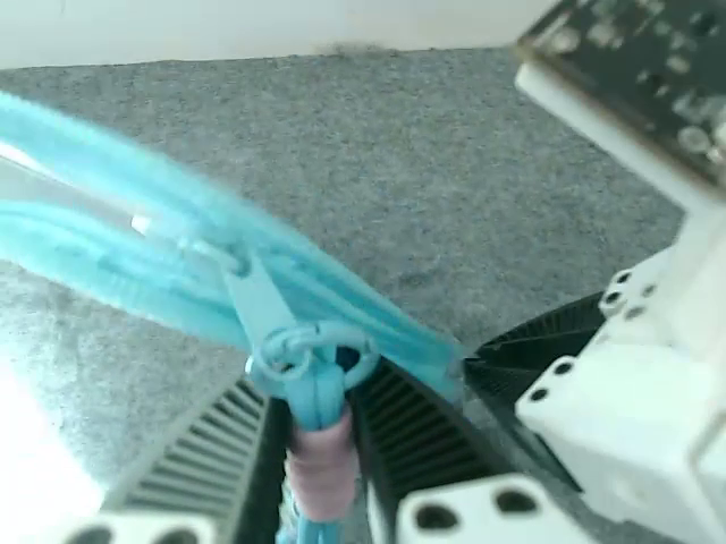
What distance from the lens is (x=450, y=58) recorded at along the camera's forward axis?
40.8 cm

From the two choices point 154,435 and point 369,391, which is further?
point 154,435

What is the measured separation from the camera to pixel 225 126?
0.38m

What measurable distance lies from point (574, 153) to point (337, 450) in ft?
1.05

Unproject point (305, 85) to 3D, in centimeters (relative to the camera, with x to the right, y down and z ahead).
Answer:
(-4.5, -14.8, 39.8)

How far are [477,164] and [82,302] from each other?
10.83 inches

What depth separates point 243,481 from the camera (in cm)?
8.3

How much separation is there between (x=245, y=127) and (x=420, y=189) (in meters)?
0.14

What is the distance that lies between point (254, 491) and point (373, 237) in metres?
0.26

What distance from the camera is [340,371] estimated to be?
109 mm

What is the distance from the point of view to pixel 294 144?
372 millimetres

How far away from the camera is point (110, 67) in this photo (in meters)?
0.41

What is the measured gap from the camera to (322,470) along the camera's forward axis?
0.12 meters

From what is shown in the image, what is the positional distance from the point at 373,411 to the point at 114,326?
261 mm

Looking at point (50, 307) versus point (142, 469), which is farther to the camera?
point (50, 307)

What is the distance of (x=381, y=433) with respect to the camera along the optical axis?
3.72 inches

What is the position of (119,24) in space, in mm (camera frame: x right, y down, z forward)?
(-198, -205, 417)

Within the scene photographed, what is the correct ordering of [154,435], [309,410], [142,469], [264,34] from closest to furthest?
[142,469] → [309,410] → [154,435] → [264,34]

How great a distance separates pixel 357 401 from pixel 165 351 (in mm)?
231

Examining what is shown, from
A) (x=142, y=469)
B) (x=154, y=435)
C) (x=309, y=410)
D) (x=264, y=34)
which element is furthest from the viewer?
(x=264, y=34)

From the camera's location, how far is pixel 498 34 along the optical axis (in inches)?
16.49

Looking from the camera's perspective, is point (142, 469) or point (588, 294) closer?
point (142, 469)

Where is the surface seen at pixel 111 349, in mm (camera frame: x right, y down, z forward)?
(-149, 44, 305)
